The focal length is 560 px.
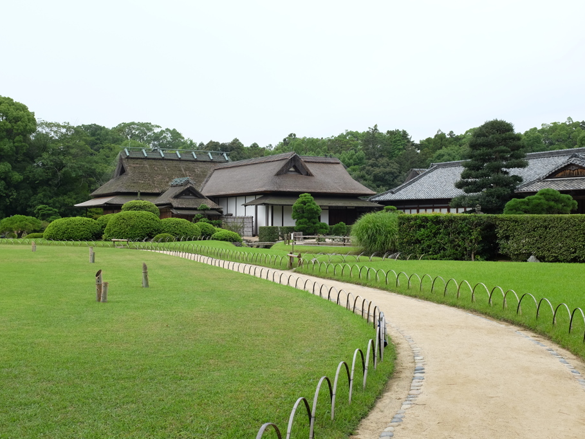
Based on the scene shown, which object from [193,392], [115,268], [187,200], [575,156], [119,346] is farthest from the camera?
[187,200]

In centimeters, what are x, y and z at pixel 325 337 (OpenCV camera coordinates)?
(53, 192, 910)

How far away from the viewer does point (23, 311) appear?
10.7 m

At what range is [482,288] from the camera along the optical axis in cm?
1371

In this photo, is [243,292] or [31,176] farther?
[31,176]

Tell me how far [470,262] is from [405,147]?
50.6 metres

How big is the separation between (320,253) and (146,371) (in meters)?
18.7

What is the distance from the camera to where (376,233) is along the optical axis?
2398 centimetres

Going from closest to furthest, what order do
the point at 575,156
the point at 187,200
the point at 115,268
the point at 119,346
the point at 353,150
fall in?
the point at 119,346 < the point at 115,268 < the point at 575,156 < the point at 187,200 < the point at 353,150

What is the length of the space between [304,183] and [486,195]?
1634cm

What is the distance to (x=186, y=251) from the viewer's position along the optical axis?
27698 mm

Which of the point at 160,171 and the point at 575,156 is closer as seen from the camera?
the point at 575,156

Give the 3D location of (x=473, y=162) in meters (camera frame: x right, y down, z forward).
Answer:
(10.14, -3.18, 31.26)

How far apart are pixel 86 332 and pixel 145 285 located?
18.2 ft

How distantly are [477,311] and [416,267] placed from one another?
613cm

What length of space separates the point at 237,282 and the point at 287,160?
29029 mm

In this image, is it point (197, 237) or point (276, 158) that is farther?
point (276, 158)

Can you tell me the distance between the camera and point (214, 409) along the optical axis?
5.66 metres

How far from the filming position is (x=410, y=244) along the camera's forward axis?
73.2 feet

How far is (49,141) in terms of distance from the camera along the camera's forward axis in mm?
51004

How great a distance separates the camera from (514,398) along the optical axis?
6.40m

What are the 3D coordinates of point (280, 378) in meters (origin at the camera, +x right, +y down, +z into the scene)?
(-0.15, 1.91, 6.71)

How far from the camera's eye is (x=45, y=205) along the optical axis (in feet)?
158
